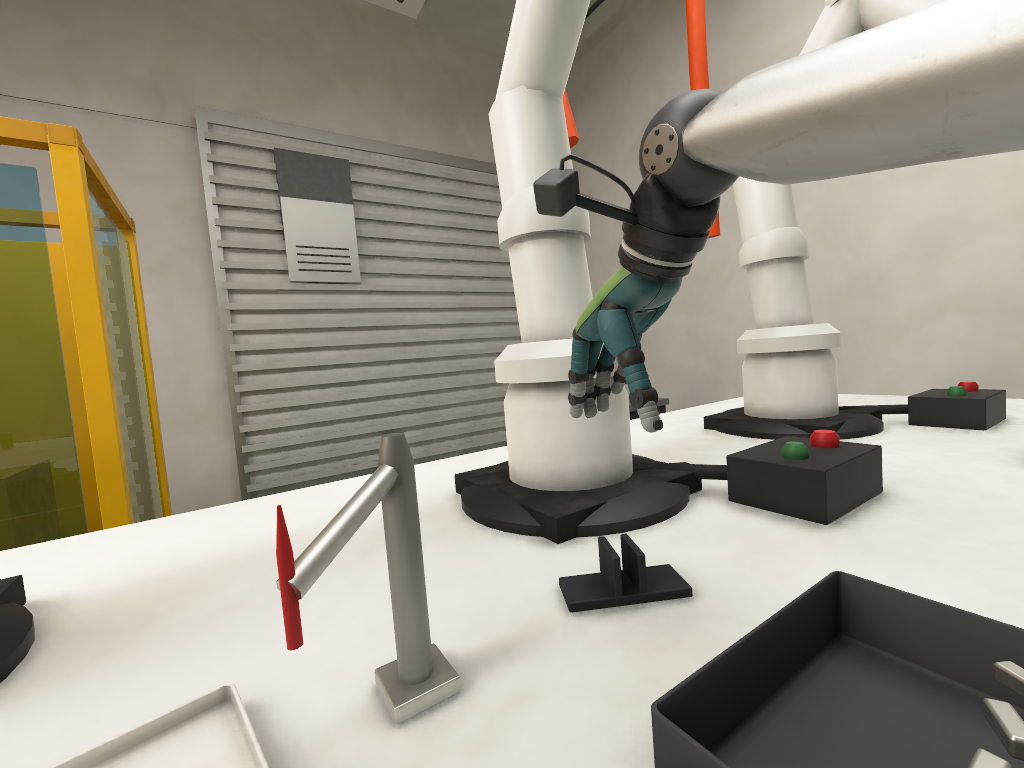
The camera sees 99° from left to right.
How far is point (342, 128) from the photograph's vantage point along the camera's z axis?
376.1cm

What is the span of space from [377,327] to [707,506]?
11.737 ft

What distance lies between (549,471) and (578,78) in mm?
4794

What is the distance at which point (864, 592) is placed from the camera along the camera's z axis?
32.9cm

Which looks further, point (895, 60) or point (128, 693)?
point (128, 693)

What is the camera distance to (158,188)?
311.3 cm

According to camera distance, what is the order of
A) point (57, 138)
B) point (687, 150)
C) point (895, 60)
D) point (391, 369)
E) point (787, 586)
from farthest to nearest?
point (391, 369)
point (57, 138)
point (787, 586)
point (687, 150)
point (895, 60)

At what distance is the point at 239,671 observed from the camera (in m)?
0.364

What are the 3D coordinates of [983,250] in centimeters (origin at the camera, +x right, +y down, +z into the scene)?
(228.6, -64.7, 213.4)

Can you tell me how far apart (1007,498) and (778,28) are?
340.5 cm

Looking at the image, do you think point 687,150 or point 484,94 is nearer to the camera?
point 687,150

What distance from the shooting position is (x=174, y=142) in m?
3.158

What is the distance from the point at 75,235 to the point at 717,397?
355.4 centimetres

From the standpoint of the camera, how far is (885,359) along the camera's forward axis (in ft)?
8.188

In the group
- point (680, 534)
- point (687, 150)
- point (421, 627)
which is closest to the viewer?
point (687, 150)

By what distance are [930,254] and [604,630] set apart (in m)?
2.978

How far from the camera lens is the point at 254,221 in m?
3.292

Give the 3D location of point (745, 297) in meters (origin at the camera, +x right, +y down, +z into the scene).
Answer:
(1.658, -0.614, 3.127)

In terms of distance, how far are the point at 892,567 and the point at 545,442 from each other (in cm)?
40.9

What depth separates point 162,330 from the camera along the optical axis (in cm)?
313.4

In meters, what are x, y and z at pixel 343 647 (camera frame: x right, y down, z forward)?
(-0.147, 0.230, 0.385)

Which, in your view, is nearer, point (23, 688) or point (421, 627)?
point (421, 627)

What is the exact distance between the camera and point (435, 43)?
13.791 ft
